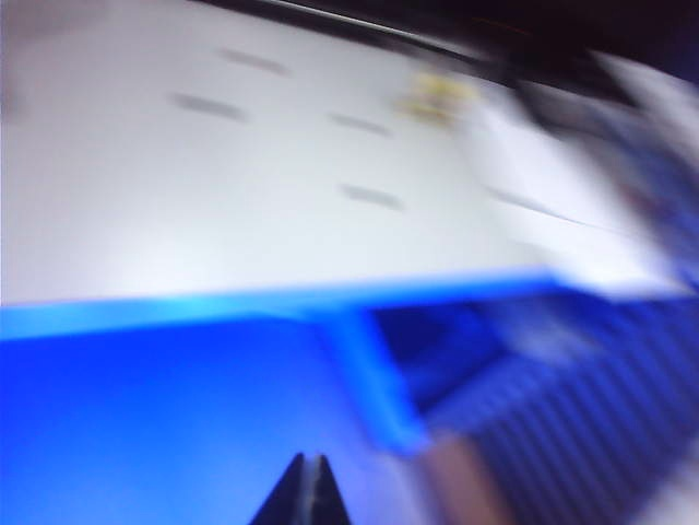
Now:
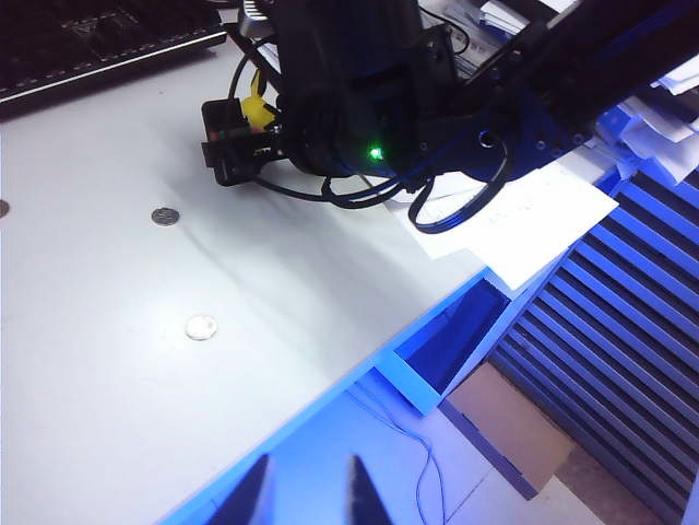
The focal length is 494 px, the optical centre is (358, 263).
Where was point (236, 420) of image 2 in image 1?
[363, 255]
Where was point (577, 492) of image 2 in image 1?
out of view
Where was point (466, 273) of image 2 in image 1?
[533, 260]
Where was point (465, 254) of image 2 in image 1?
[534, 249]
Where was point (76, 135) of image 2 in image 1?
[277, 42]
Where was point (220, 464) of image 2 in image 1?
[350, 272]
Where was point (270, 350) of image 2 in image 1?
[390, 230]
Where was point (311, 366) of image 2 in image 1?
[417, 254]
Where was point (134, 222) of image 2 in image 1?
[309, 111]
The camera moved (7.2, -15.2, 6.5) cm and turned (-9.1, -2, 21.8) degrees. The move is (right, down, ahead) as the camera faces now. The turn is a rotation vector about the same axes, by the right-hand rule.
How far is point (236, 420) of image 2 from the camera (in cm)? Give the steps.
Same point in image 1: (363, 255)
Lens distortion: small
Without the rotation = (363, 255) rotated by (9.1, 2, -21.8) degrees = (362, 173)
Shift in y = 173 - 420 = -247 px
Pixels from centre = 173 - 263 = -90 px
Depth = (focal length × move down - pixels from centre × move ahead) / shift = (494 × (-15.2) - (-90) × 6.5) / (-247) = (-7508.8 - (-585)) / (-247) = -6923.8 / (-247) = 28.0 cm
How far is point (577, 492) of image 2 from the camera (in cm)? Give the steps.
Same point in image 1: out of view, so can't triangulate
Depth by eye ≈ 111.5 cm
